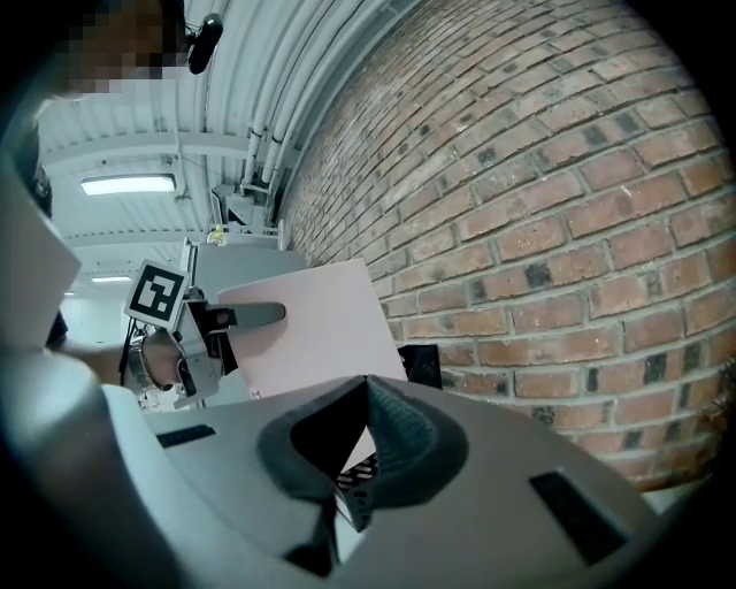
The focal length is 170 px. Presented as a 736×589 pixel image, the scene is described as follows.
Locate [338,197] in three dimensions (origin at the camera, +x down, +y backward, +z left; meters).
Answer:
(-0.405, -0.678, 0.120)

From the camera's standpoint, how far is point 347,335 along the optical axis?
0.806 ft

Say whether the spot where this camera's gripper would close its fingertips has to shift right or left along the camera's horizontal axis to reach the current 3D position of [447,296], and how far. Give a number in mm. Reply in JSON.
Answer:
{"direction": "right", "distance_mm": 170}

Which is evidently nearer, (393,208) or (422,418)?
(422,418)

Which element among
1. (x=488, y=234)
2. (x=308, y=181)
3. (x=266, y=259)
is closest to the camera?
(x=488, y=234)

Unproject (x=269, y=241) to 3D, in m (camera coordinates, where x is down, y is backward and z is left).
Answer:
(-0.420, -1.278, 0.793)

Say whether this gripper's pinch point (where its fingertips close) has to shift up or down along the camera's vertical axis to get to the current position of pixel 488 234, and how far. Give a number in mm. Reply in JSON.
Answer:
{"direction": "up", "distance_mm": 155}

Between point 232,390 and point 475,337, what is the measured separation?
0.80m

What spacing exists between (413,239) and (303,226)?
35.80 inches

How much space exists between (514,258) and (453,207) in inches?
6.04

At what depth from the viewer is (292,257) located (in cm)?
77.8

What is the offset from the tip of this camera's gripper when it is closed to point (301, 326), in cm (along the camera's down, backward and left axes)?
(-0.7, -11.9, 8.1)

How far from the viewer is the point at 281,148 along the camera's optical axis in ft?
3.38

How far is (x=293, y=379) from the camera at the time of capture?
8.10 inches

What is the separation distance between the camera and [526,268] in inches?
8.43

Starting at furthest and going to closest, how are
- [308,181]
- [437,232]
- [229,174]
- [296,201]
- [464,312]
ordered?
[229,174] → [296,201] → [308,181] → [437,232] → [464,312]

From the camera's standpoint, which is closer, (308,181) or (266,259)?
(266,259)

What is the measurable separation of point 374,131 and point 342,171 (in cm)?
22.5

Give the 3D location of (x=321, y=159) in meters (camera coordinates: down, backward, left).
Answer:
(-0.779, -0.852, 0.266)

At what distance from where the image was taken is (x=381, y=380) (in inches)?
3.92

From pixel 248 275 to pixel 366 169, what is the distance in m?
0.61

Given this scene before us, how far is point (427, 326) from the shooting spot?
368 millimetres

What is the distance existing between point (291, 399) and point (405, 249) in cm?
39.9

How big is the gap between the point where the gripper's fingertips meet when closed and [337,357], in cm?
13.8

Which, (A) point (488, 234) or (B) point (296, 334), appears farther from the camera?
(A) point (488, 234)

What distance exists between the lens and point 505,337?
24.1 centimetres

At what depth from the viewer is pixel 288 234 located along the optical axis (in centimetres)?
142.1
